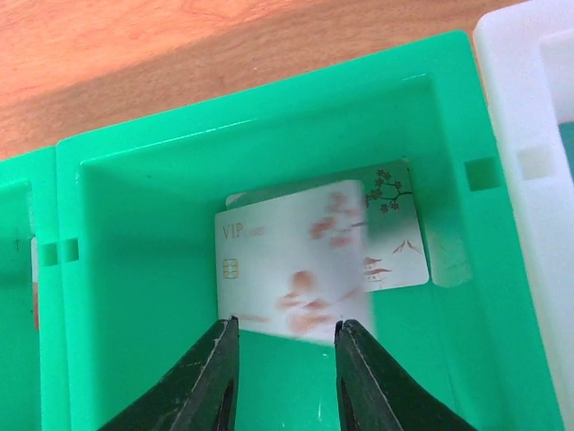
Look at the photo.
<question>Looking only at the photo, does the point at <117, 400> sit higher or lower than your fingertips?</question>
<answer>Lower.</answer>
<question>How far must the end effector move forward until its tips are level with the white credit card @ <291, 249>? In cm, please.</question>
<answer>6.7 cm.</answer>
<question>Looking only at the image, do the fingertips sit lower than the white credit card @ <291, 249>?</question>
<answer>Yes.</answer>
